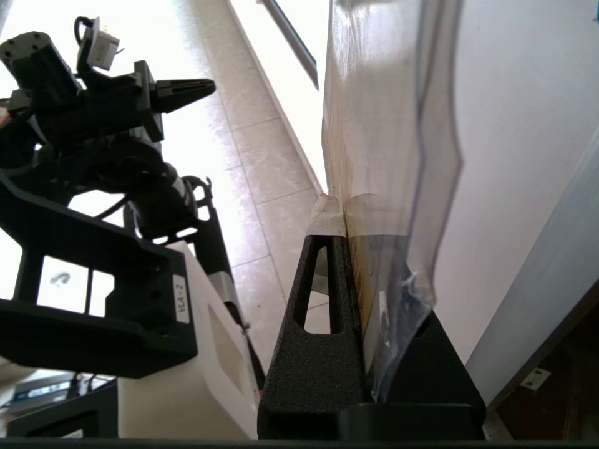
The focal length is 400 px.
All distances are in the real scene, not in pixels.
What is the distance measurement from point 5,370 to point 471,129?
5.451ft

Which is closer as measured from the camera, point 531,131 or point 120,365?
point 120,365

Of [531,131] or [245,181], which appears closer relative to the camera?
[531,131]

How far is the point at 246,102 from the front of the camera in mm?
2342

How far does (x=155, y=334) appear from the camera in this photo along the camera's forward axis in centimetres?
26.1

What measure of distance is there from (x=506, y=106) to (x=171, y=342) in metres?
0.503

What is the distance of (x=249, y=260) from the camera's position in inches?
67.51

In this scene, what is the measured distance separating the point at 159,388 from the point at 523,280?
0.238 metres

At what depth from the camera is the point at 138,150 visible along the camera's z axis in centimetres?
53.2

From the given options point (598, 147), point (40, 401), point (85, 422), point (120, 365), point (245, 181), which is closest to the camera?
point (598, 147)

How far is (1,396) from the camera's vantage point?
142.0 centimetres

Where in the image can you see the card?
(385,125)

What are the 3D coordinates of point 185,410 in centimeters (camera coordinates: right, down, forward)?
(-7.3, 12.0, 26.1)

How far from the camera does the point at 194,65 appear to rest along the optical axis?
2610 millimetres

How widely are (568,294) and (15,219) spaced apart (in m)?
0.316

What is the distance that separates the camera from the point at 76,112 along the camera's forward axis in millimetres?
486

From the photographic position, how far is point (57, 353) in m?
0.225

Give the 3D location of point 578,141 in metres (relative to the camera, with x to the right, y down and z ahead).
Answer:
(0.304, -0.090, 0.426)
